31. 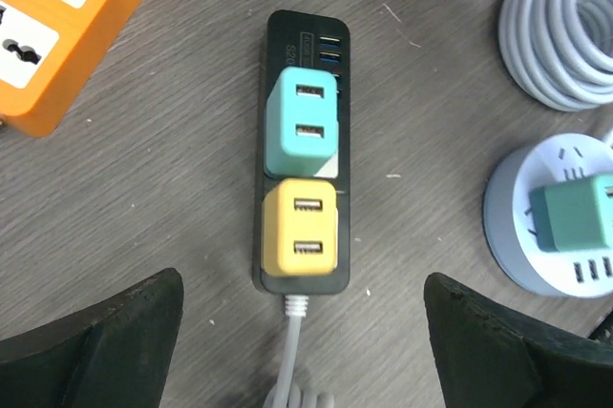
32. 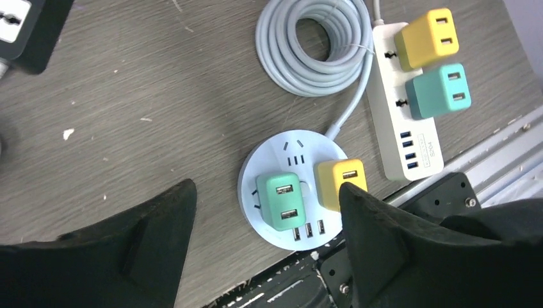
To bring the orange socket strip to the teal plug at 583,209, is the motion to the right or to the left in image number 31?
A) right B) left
A

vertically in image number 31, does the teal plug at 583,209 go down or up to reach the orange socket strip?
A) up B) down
A

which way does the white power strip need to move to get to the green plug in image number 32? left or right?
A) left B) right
A

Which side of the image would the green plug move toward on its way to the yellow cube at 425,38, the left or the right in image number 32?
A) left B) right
B

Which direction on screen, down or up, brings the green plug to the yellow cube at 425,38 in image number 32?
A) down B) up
B

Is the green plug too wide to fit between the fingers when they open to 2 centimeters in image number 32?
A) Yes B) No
A

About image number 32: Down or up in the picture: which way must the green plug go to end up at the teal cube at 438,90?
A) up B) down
A

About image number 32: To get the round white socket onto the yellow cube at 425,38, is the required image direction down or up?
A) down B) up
B

